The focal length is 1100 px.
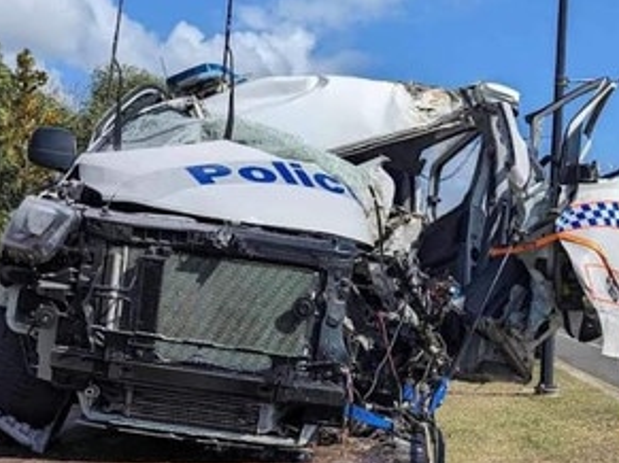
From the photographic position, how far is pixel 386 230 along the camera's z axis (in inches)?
228

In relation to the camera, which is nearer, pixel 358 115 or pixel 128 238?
pixel 128 238

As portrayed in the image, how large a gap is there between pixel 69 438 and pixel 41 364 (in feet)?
2.22

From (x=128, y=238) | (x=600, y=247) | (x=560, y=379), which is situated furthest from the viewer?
(x=560, y=379)

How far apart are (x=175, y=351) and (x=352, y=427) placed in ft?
3.43

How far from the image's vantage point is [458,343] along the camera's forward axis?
633 cm

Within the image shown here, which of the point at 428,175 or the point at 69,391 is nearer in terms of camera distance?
the point at 69,391

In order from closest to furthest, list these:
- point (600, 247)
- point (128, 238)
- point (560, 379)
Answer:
point (128, 238), point (600, 247), point (560, 379)

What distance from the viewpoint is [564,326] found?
6.58 metres

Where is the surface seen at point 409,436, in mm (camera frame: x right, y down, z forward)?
(478, 986, 5303)

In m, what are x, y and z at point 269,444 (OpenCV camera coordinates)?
(-0.17, 0.89, 4.56)

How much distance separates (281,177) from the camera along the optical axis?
16.0 ft

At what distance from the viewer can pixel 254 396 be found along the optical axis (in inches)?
179

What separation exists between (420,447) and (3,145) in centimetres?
1284

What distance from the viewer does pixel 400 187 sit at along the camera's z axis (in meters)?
6.81

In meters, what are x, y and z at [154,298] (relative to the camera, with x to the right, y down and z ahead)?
(-0.64, 0.28, 4.51)

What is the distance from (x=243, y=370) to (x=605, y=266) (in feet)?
8.00

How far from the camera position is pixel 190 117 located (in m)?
6.09

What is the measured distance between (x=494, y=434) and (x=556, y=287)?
16.8 ft

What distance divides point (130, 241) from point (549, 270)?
109 inches

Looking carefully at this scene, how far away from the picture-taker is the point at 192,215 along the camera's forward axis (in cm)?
468

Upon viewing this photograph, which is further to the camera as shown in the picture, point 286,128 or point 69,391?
point 286,128

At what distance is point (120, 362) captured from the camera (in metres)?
4.47
